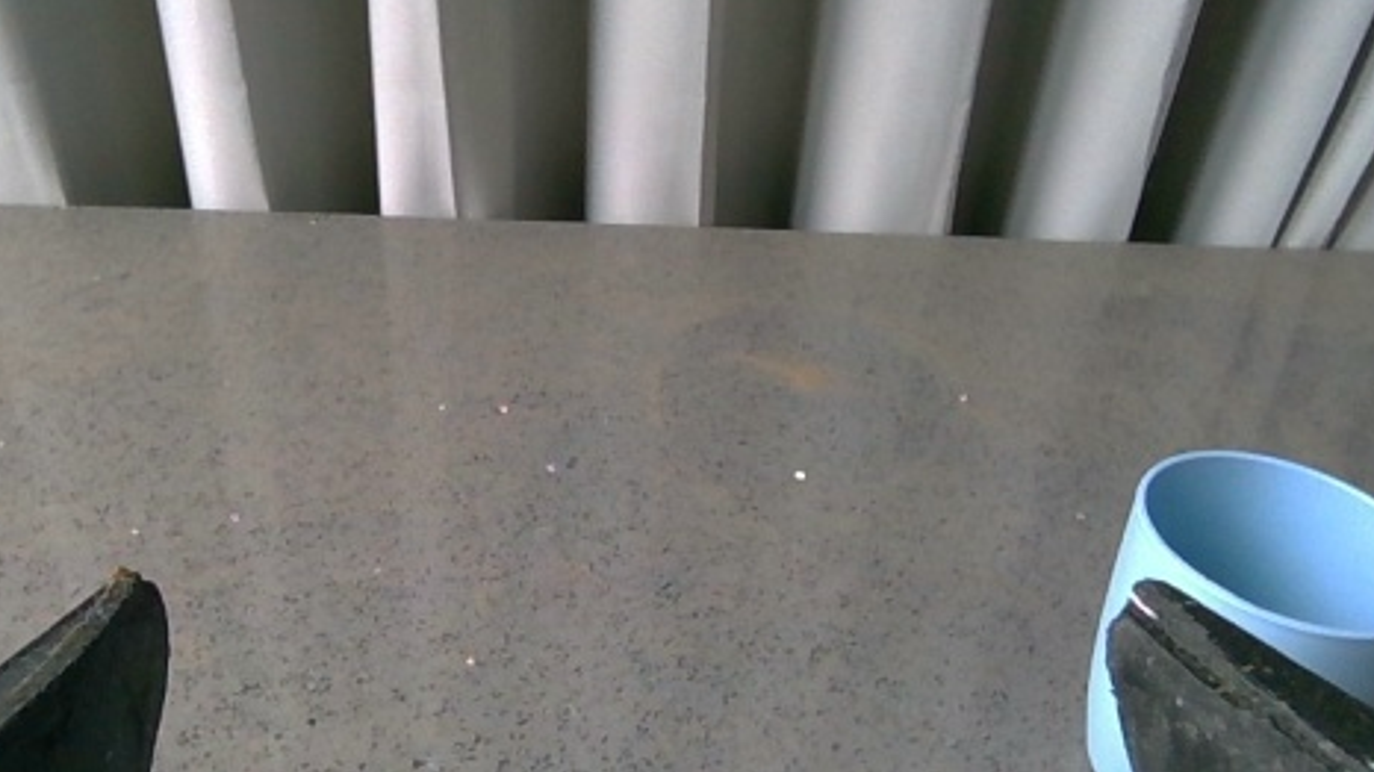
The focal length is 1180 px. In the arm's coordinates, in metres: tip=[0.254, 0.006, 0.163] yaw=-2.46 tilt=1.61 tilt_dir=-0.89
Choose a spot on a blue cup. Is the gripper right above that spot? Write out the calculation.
Blue cup: pixel (1278, 543)
Spot straight below the gripper: below the picture
Error right in the picture ≈ 0.230 m
Error up in the picture ≈ 0.212 m
Picture right, in the arm's axes = (cos(yaw), sin(yaw)) = (cos(-2.46), sin(-2.46)) = (-0.777, -0.630)
Picture up, in the arm's axes = (-sin(yaw), cos(yaw)) = (0.630, -0.777)
Move = error right · picture right + error up · picture up = 0.230 · (-0.777, -0.630) + 0.212 · (0.630, -0.777) = (-0.045, -0.310) m
Goal = tip + move = (0.254, 0.006) + (-0.045, -0.310) = (0.209, -0.304) m
Length of the move = √((-0.045)² + (-0.310)²) = 0.313 m
Lined up (within 0.02 m)? 0.313 ≥ 0.02, so no
